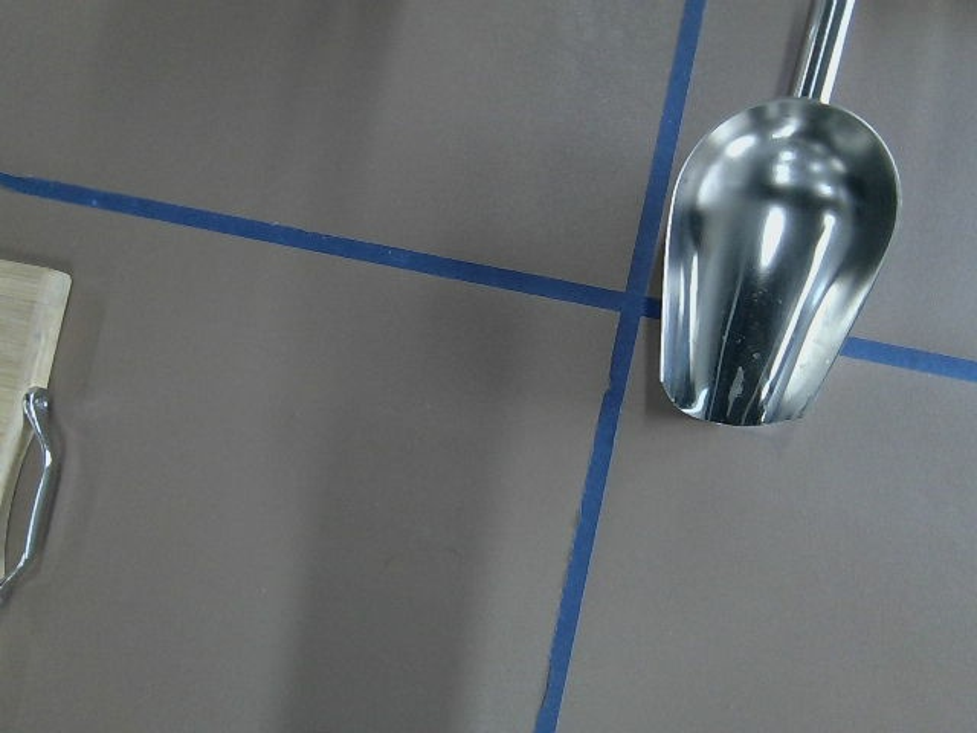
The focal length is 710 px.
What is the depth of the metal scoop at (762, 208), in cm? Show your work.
Actual span ≈ 9.6 cm
Edges: (672, 195), (893, 227)
Span in the image = √((893 − 672)² + (227 − 195)²) = 223 px
Distance = focal length × actual span / span in the image = 710 × 9.6 / 223 = 30.6 cm
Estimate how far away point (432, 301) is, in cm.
35.9
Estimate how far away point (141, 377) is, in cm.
36.6
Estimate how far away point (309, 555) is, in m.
0.356
